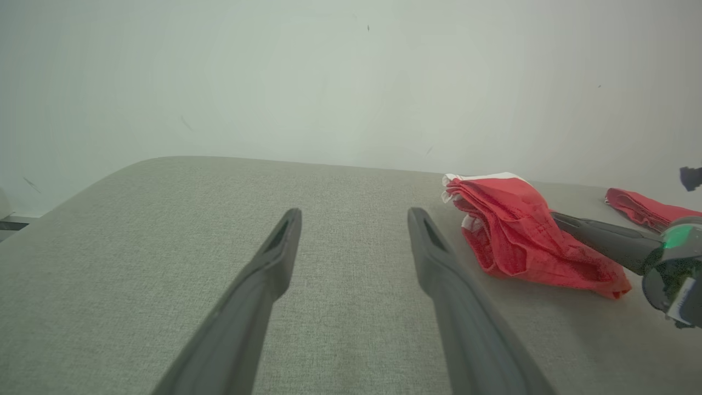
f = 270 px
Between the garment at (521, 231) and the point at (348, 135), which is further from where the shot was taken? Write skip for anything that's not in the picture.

That would be the point at (348, 135).

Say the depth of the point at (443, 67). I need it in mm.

Estimated at 583 mm.

